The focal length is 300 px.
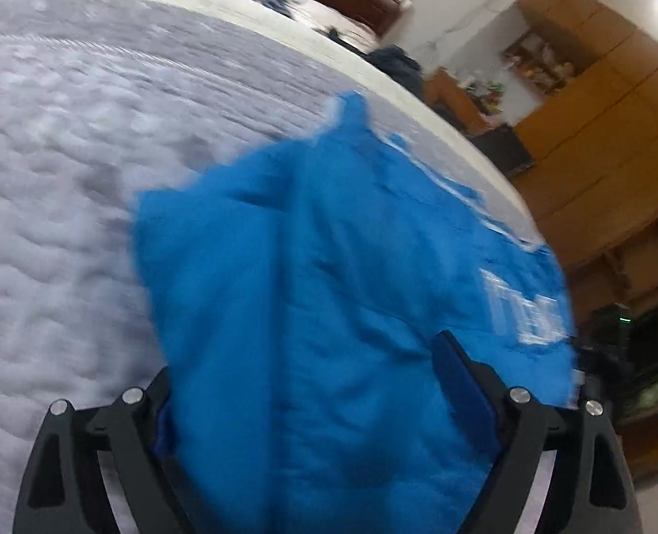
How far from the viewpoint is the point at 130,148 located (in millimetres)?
123

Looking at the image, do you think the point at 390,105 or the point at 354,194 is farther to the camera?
the point at 390,105

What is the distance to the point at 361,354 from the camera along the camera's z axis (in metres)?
0.096

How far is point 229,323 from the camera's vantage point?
0.083 m

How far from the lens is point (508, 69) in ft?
6.873

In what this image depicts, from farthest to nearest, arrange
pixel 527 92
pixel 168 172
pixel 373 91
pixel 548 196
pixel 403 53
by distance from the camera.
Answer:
pixel 527 92, pixel 548 196, pixel 403 53, pixel 373 91, pixel 168 172

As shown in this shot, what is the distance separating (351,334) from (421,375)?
33mm

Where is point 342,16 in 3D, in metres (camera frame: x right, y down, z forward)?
(0.106, -1.863, 1.615)

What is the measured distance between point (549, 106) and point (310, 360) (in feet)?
7.537

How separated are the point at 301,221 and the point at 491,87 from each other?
3.316 meters

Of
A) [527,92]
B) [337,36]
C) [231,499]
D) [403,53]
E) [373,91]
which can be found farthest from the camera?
[527,92]

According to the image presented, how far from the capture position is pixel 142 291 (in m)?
0.105

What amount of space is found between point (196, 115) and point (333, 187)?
0.388 feet

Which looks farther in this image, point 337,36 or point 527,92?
point 527,92

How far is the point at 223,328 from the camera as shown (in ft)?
0.270

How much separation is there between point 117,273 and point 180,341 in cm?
5.3

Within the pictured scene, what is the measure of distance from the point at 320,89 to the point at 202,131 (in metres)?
0.170

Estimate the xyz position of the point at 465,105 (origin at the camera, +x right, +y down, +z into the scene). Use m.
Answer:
(1.140, -1.337, 2.011)

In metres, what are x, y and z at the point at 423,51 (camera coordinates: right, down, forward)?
(0.904, -2.041, 2.157)

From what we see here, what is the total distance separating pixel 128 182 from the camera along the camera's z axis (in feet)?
0.382

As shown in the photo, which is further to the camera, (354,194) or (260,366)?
(354,194)

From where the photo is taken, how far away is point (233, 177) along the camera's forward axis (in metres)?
0.127

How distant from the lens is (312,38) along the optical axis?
36.0cm
